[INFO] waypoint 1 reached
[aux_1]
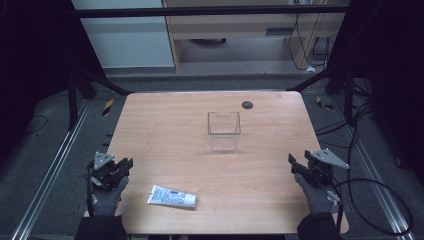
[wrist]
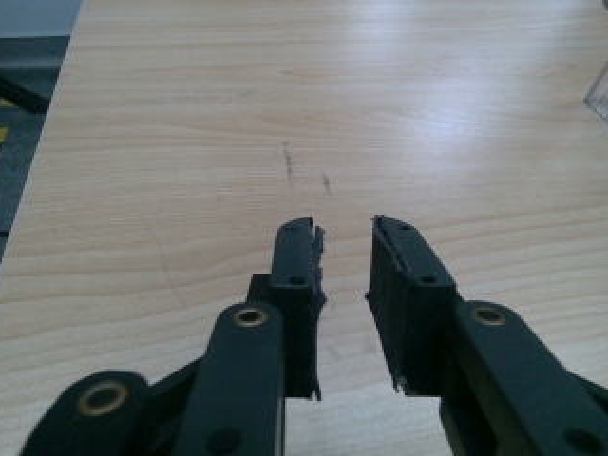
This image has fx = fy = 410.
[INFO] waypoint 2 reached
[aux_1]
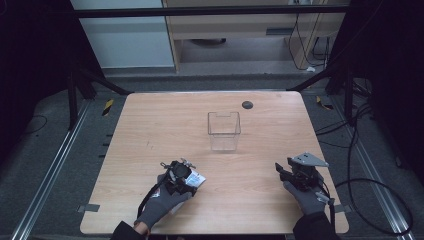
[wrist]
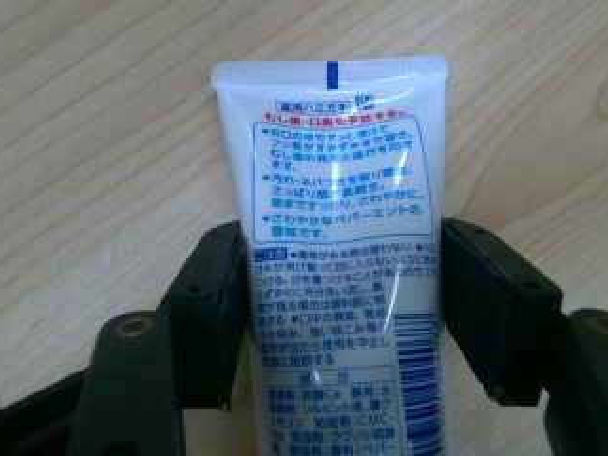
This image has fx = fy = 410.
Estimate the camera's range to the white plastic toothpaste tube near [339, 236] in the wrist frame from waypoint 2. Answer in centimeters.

about 8.5 cm

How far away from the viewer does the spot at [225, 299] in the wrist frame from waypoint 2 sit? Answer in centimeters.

about 7.3 cm

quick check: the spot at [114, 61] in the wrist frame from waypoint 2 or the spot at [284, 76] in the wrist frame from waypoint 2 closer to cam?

the spot at [284, 76] in the wrist frame from waypoint 2

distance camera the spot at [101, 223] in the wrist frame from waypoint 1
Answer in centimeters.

about 21.8 cm

